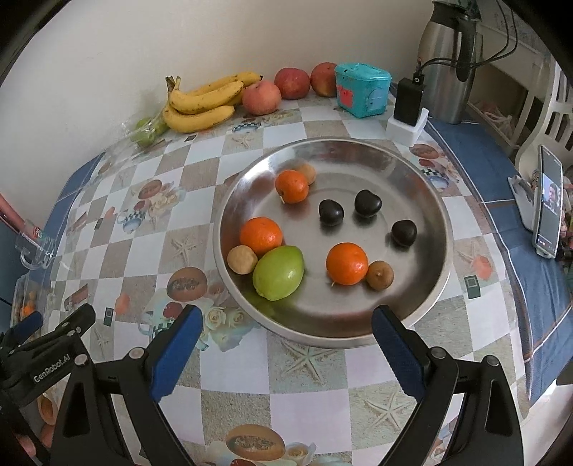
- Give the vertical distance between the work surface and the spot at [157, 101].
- About 5.7 cm.
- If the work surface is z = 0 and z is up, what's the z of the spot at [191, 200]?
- About 0.0 cm.
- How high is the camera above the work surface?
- About 19.1 cm.
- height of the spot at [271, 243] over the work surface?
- About 2.4 cm.
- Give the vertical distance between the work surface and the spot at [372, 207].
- About 1.9 cm.
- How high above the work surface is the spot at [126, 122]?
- About 5.1 cm.
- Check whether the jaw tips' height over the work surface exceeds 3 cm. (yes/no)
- Yes.
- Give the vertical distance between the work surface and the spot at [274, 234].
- About 2.6 cm.
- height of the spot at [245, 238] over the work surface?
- About 2.7 cm.
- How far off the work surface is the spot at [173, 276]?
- About 0.0 cm.
